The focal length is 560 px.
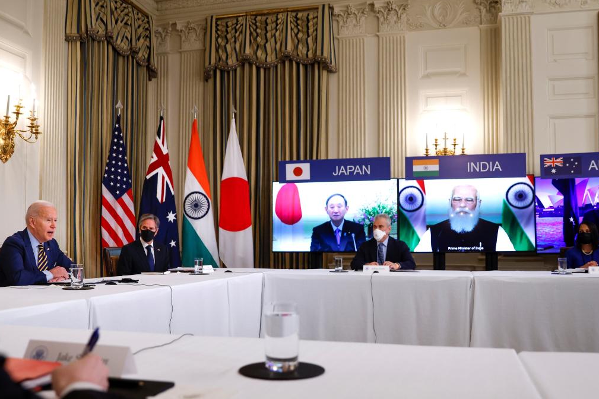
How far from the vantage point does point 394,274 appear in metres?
4.33

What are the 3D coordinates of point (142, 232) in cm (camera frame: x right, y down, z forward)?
(-145, 31, 516)

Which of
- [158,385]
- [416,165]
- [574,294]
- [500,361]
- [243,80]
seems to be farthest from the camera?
[243,80]

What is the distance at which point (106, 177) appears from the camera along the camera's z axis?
653 cm

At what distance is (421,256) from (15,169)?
15.7 feet

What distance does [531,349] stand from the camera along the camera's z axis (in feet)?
12.7

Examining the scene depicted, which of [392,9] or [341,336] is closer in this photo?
[341,336]

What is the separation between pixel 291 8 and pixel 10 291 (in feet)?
19.9

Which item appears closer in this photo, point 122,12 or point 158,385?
point 158,385

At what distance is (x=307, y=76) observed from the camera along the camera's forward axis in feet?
25.3

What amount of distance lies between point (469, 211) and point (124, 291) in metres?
4.62

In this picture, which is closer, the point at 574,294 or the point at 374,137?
the point at 574,294

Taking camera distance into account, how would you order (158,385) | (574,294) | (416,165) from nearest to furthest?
1. (158,385)
2. (574,294)
3. (416,165)

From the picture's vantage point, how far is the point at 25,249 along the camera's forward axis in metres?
3.75

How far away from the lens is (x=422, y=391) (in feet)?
3.16

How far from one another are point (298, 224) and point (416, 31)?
118 inches

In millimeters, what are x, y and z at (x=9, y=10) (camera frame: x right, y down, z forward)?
(-2827, -1828, 5524)

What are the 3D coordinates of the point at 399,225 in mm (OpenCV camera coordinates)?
(1166, 307, 6582)

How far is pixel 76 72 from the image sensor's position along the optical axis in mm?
6437

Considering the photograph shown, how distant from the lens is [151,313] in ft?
9.34

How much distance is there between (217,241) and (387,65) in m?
3.34

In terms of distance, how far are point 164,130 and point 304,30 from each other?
7.69 ft

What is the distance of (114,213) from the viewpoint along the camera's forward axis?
21.5 ft
